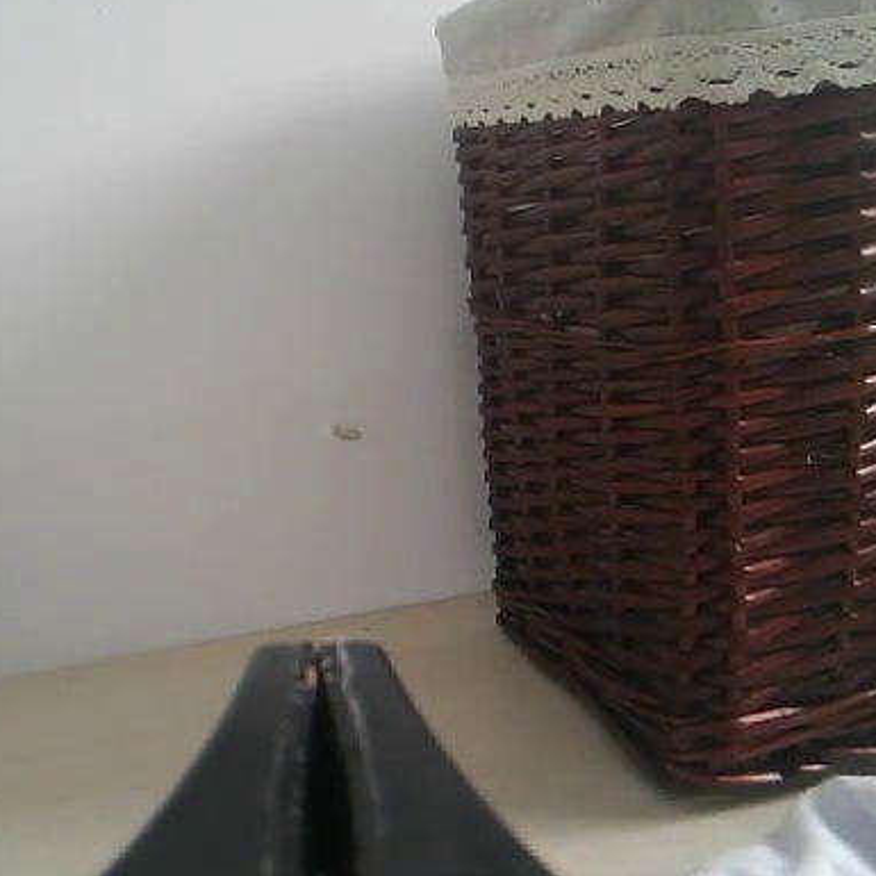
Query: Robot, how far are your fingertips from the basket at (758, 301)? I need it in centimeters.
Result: The basket sits 37.0 cm from the gripper's fingertips.
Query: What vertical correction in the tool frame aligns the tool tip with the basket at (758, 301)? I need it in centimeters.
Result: Go 3.5 cm down.
